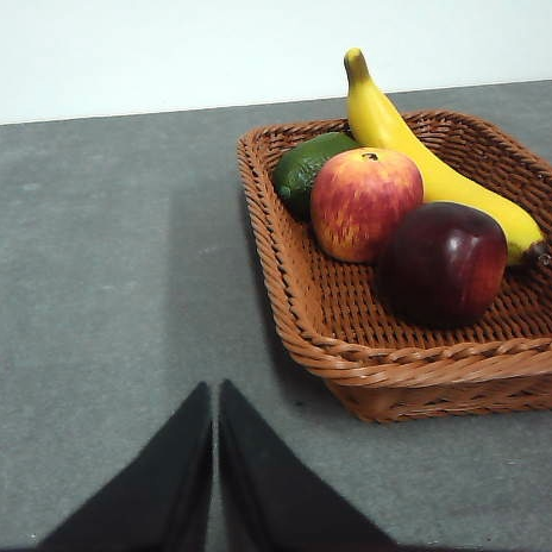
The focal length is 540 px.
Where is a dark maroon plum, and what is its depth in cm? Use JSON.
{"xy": [441, 264], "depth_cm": 26.5}
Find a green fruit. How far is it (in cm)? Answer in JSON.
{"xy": [309, 165], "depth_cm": 38.2}
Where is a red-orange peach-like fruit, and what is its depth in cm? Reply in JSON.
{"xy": [363, 202], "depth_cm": 31.9}
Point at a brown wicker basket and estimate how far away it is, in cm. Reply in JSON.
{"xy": [397, 362], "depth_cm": 21.0}
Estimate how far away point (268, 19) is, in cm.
65.7
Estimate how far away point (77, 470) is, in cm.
24.7
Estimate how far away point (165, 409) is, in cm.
27.5
